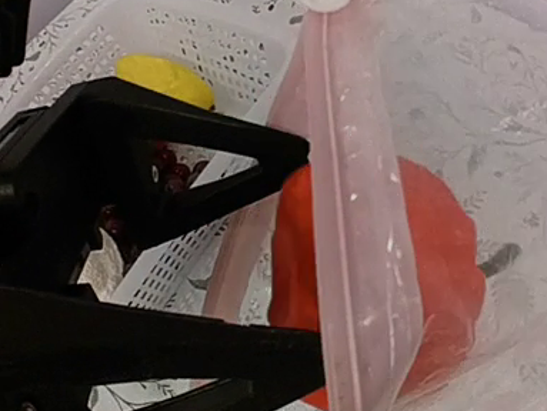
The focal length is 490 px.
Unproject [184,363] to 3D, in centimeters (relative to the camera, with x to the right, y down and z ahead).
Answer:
(-1.7, 2.9, 8.6)

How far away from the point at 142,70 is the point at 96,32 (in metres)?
0.07

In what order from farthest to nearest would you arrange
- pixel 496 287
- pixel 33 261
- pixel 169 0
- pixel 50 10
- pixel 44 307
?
pixel 50 10, pixel 169 0, pixel 496 287, pixel 33 261, pixel 44 307

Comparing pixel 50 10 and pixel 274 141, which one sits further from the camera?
pixel 50 10

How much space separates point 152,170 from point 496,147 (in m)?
0.28

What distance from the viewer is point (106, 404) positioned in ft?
1.25

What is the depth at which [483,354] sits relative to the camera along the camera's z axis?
1.012ft

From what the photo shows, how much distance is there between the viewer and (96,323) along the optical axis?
0.271 feet

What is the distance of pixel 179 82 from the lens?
17.06 inches

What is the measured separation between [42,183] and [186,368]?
0.08 metres

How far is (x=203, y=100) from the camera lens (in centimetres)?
44.0

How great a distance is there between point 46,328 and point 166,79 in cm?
38.7

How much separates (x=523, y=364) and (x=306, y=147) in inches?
9.72

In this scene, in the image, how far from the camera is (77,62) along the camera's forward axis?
45.7 centimetres

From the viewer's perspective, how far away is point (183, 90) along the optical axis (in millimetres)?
432

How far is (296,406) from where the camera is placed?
0.34 meters

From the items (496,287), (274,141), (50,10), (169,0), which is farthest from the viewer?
(50,10)

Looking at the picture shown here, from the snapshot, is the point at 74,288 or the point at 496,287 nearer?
the point at 74,288

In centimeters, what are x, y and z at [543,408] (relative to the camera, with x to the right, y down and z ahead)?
(18.1, 14.2, 27.7)

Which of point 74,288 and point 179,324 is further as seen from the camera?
point 74,288

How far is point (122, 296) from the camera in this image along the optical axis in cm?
30.9

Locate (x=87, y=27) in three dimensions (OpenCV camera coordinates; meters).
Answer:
(-0.193, -0.178, 0.451)

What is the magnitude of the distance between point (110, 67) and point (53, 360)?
1.510 ft
